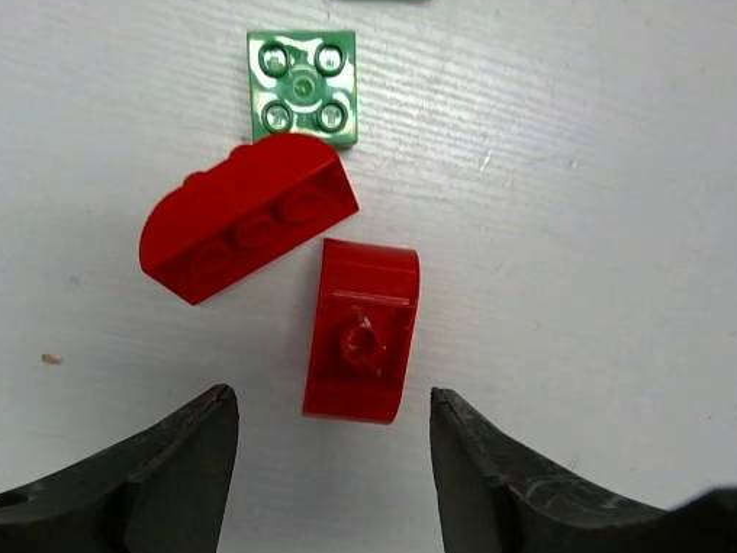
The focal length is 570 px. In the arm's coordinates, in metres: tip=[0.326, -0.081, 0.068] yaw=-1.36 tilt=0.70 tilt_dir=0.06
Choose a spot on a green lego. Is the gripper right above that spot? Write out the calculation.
Green lego: at (302, 70)
Spot straight below the gripper: (322, 368)
Offset right in the picture: about -0.004 m
Offset up in the picture: about 0.090 m
Picture right, in the arm's axes = (cos(yaw), sin(yaw)) = (cos(-1.36), sin(-1.36)) = (0.209, -0.978)
Picture up, in the arm's axes = (-sin(yaw), cos(yaw)) = (0.978, 0.209)
Move = offset right * picture right + offset up * picture up = -0.004 * (0.209, -0.978) + 0.090 * (0.978, 0.209) = (0.087, 0.023) m
Target = tip + move = (0.326, -0.081) + (0.087, 0.023) = (0.413, -0.058) m
Length of the move = sqrt(0.087^2 + 0.023^2) = 0.090 m
Lined up (within 0.02 m)? 0.090 >= 0.02, so no
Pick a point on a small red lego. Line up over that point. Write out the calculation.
Small red lego: at (241, 214)
Spot straight below the gripper: (322, 368)
Offset right in the picture: about -0.023 m
Offset up in the picture: about 0.048 m
Picture right, in the arm's axes = (cos(yaw), sin(yaw)) = (cos(-1.36), sin(-1.36)) = (0.209, -0.978)
Picture up, in the arm's axes = (-sin(yaw), cos(yaw)) = (0.978, 0.209)
Move = offset right * picture right + offset up * picture up = -0.023 * (0.209, -0.978) + 0.048 * (0.978, 0.209) = (0.042, 0.033) m
Target = tip + move = (0.326, -0.081) + (0.042, 0.033) = (0.368, -0.048) m
Length of the move = sqrt(0.042^2 + 0.033^2) = 0.053 m
Already lined up (within 0.02 m)? 0.053 >= 0.02, so no
